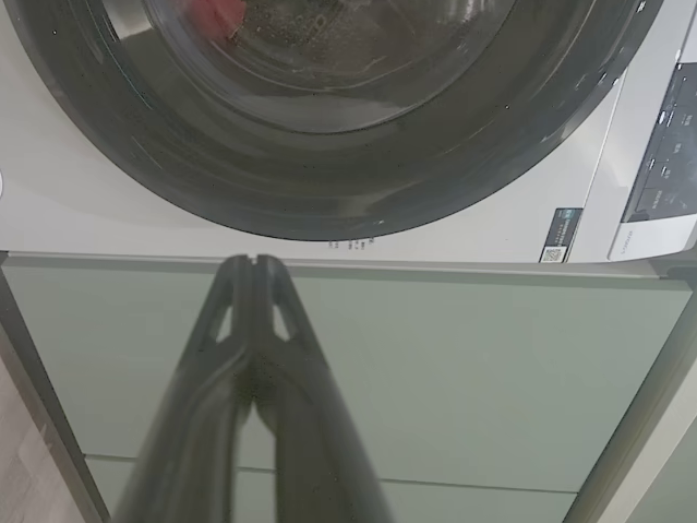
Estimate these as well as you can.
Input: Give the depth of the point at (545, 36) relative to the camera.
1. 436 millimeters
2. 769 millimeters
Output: 1
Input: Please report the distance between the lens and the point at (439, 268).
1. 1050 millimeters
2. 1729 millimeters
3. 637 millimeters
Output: 3
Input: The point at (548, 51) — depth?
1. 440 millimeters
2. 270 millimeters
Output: 1
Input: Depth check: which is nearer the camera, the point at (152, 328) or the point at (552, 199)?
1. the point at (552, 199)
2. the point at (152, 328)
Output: 1
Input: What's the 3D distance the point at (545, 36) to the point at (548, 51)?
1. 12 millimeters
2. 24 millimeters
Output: 1
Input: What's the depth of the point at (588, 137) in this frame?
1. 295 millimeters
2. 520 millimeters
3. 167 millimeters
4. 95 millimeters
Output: 2
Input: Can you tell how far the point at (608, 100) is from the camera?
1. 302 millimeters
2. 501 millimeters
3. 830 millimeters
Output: 2
